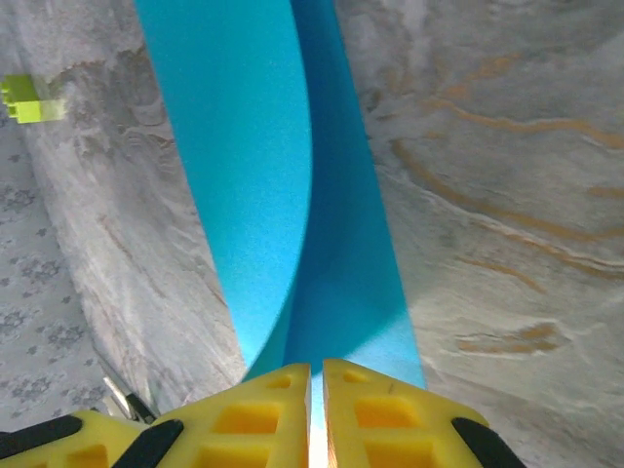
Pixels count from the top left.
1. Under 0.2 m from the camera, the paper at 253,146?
yes
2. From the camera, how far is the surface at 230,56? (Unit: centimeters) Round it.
About 12 cm.
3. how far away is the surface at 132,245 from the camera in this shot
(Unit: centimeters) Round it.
About 27 cm.
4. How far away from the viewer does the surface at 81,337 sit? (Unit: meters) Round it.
That's 0.64 m.
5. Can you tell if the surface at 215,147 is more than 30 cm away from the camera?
no
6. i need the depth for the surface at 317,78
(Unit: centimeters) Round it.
10 cm or so.
